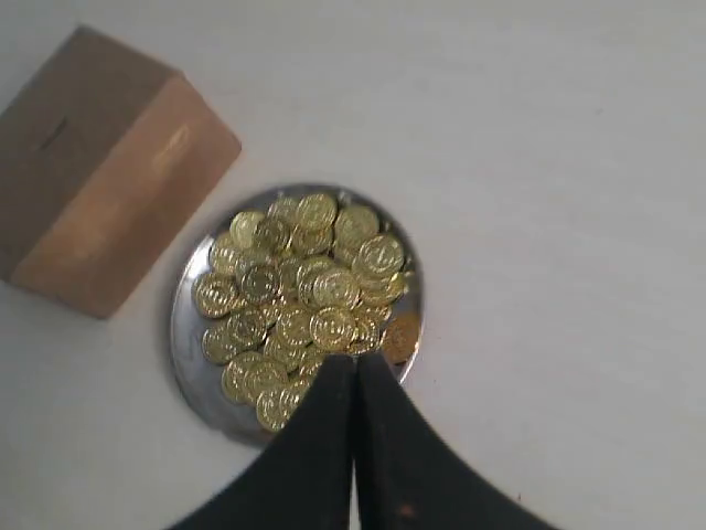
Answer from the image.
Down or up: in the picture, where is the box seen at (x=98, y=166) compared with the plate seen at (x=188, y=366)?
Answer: up
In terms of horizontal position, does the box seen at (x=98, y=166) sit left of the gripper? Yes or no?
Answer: yes
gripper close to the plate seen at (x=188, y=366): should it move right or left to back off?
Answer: right
